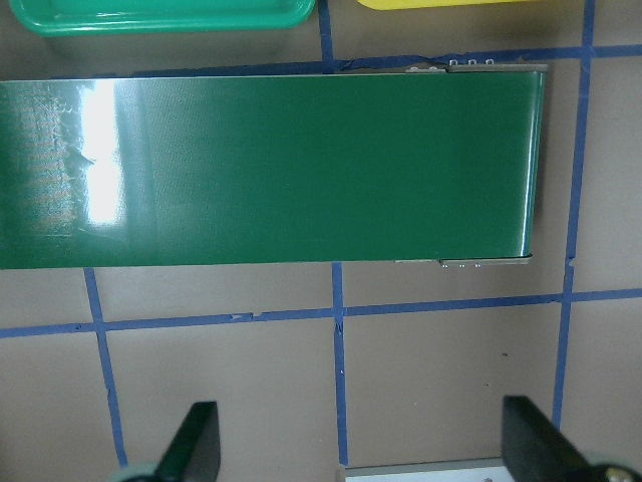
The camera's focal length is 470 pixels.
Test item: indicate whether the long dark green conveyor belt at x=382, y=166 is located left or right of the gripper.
Right, that's it.
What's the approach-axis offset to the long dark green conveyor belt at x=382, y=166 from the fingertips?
Around 228 mm forward.
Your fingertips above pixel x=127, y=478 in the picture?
Yes.
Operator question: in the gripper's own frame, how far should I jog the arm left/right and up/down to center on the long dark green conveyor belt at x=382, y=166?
It's 35 mm right and 93 mm up.
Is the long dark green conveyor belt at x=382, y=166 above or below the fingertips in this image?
The long dark green conveyor belt at x=382, y=166 appears above the fingertips in the image.
